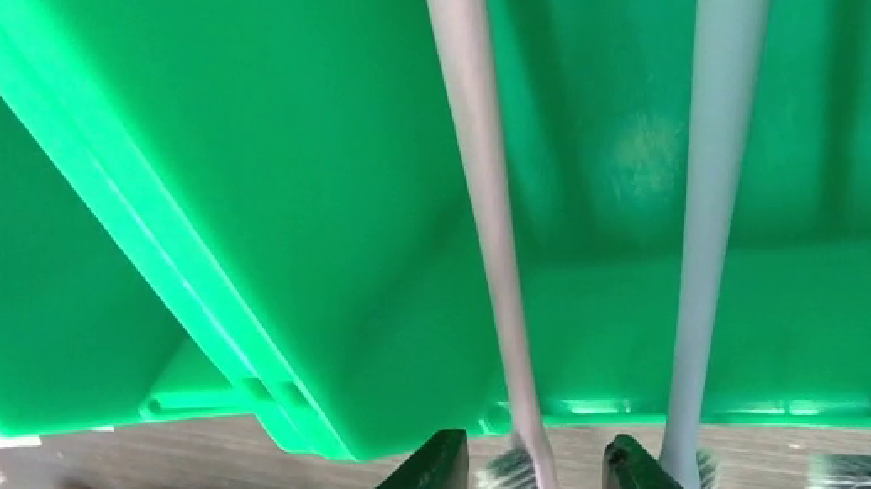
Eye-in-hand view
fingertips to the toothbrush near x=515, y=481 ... 0.8 cm.
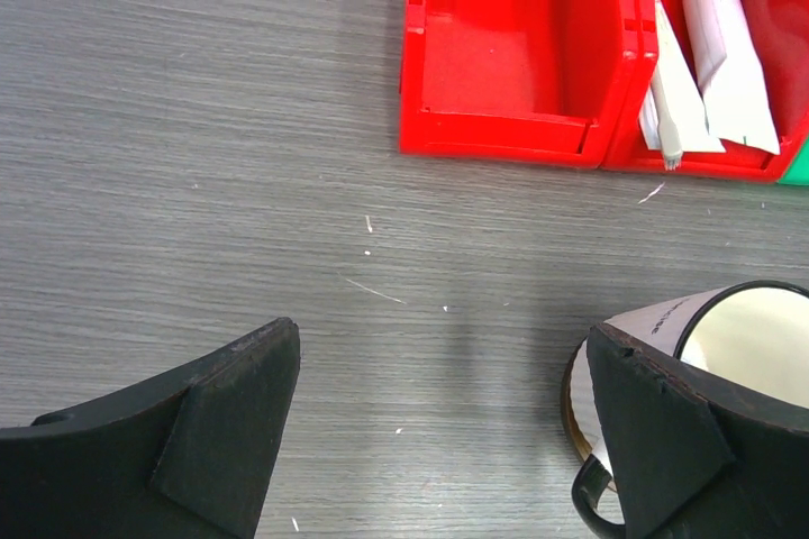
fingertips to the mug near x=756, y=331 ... 14.5 cm.
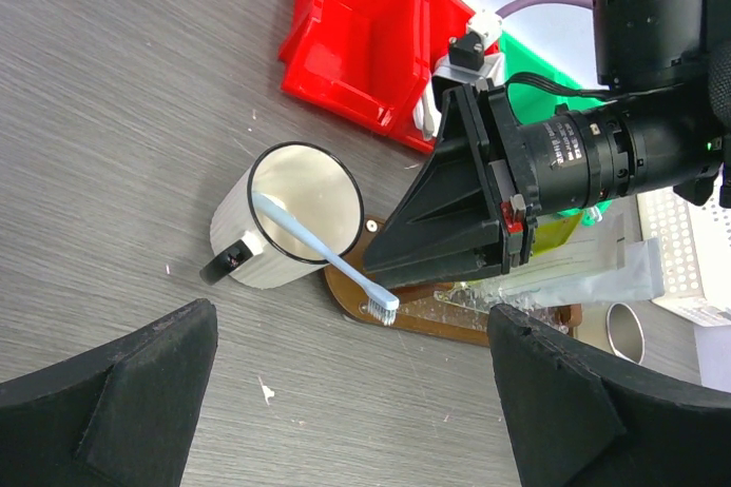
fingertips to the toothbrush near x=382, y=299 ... 11.3 cm.
